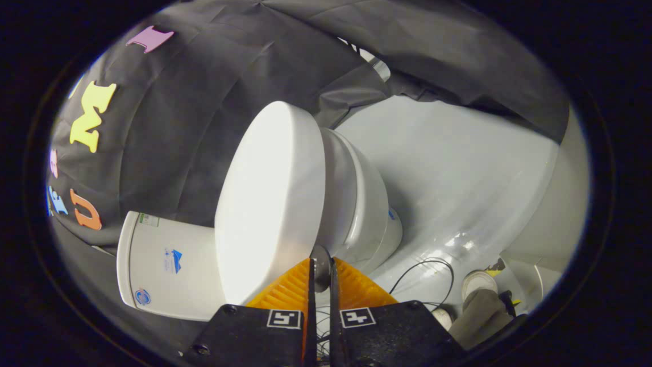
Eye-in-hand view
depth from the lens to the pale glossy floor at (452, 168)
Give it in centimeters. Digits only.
49.9
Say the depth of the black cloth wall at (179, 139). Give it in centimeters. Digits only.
65.3
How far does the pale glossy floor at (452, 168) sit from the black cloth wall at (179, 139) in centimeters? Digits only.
115.8
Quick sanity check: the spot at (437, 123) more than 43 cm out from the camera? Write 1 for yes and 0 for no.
1
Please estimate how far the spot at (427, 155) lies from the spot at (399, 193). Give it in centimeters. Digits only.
19.4
